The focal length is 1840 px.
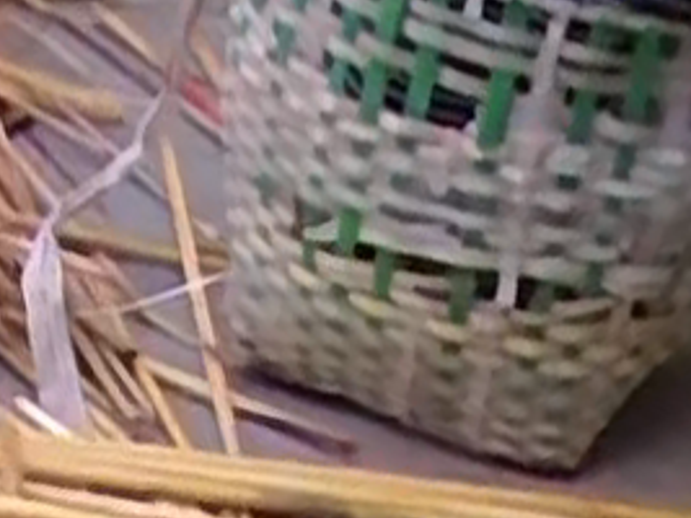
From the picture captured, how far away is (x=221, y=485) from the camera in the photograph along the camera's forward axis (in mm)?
839

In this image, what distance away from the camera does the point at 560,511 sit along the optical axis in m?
0.883

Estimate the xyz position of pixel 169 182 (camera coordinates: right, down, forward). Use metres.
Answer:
(-0.103, -0.045, 1.069)

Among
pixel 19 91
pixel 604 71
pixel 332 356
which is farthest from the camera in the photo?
pixel 19 91

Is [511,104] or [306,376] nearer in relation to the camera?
[511,104]

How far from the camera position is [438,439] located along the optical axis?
929mm

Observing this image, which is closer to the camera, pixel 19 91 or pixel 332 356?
pixel 332 356

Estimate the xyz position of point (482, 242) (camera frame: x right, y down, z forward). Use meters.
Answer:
(0.063, -0.008, 0.856)

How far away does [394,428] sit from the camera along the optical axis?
92.2 cm

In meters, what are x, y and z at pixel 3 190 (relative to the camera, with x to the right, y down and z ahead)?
(-0.200, -0.040, 1.065)

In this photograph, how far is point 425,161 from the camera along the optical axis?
33.21 inches

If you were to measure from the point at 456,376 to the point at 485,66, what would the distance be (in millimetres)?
160

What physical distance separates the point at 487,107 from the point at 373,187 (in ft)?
0.221

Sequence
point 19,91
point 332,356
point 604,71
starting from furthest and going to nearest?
point 19,91 → point 332,356 → point 604,71

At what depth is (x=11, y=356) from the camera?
920 millimetres

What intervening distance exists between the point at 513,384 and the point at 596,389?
0.045 meters

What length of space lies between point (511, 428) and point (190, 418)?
0.163 meters

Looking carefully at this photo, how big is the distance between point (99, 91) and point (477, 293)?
51.4 cm

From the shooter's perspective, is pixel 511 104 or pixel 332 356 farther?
pixel 332 356

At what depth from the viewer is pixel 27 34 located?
1366mm

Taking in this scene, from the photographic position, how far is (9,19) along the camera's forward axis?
54.20 inches

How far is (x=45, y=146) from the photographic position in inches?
45.60

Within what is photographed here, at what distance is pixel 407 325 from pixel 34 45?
1.882 ft
